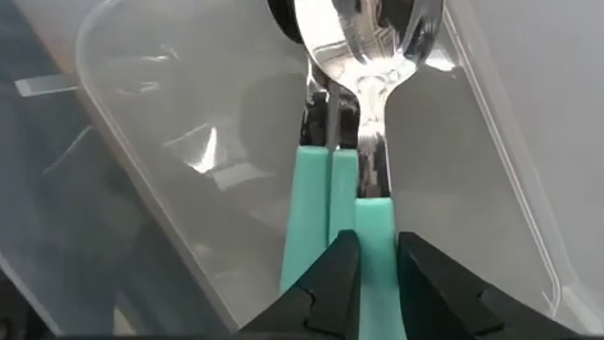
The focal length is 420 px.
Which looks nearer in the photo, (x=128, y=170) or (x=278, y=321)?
(x=278, y=321)

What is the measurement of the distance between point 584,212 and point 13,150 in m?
0.180

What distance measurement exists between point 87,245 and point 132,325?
28 mm

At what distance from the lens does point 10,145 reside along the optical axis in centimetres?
12.3

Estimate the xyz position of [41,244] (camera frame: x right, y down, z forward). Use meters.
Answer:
(-0.069, 0.020, 0.117)

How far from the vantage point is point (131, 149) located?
0.155 metres

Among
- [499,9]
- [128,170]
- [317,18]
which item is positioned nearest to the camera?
[317,18]

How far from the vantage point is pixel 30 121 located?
0.131 m

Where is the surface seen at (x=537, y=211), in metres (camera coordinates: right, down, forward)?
(0.083, 0.014, 0.138)

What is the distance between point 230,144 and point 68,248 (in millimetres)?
57

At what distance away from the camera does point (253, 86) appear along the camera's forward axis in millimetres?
140

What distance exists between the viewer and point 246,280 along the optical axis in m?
0.166

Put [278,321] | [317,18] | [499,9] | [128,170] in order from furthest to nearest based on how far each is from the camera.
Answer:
[128,170] > [499,9] > [317,18] > [278,321]

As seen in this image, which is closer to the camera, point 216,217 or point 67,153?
point 67,153

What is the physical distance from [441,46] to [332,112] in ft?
0.146

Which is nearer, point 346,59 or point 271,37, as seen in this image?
point 346,59

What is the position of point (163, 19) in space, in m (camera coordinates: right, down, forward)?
(-0.044, -0.048, 0.138)

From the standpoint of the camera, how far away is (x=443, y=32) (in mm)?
124

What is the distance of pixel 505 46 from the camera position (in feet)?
0.403

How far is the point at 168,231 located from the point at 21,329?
0.197 ft

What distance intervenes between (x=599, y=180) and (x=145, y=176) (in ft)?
0.525

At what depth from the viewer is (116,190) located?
14.9 cm

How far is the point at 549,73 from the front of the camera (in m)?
0.123
